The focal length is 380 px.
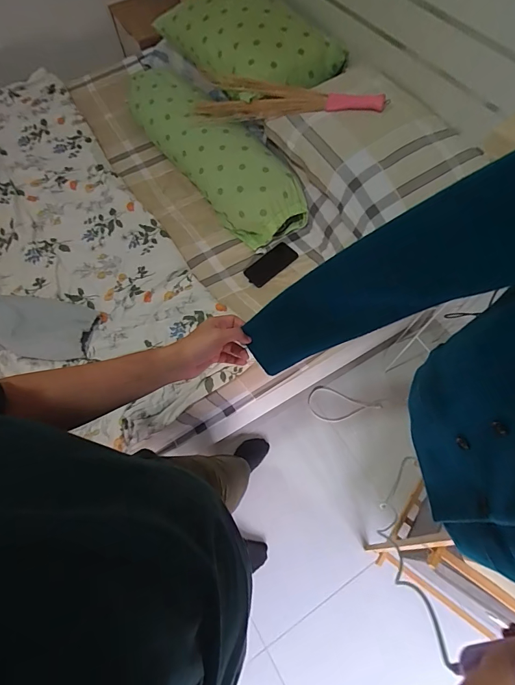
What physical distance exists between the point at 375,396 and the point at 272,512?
60.3 centimetres

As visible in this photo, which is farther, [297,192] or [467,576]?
[297,192]

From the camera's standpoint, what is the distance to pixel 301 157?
43.11 inches

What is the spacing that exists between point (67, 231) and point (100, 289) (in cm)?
27.5

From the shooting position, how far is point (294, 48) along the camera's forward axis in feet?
3.73

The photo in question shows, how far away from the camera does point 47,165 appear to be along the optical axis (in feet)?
4.36

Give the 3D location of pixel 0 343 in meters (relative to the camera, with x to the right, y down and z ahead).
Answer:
(-0.674, 0.002, 0.994)

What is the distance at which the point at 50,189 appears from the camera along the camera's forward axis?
1277 mm

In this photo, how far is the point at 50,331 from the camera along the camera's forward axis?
0.99m

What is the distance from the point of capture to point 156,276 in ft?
3.59

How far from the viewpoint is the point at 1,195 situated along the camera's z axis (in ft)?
4.14

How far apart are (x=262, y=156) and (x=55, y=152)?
2.620 feet

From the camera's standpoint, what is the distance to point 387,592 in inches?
46.27

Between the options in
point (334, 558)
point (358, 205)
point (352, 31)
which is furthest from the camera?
point (334, 558)

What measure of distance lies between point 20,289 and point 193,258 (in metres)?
0.50

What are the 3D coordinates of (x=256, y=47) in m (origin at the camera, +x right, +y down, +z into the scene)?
(-0.001, -0.931, 1.151)

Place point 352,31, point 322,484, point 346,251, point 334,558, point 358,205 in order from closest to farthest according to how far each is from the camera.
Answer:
point 346,251 → point 358,205 → point 352,31 → point 334,558 → point 322,484

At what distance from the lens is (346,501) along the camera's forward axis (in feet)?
4.54

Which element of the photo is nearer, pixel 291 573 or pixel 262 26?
pixel 262 26

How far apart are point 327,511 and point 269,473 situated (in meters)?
0.25

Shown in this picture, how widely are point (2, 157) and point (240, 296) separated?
3.498ft

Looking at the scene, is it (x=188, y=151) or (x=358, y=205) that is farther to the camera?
(x=188, y=151)

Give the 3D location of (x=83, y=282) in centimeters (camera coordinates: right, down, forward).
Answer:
(-50.9, -17.7, 110.1)
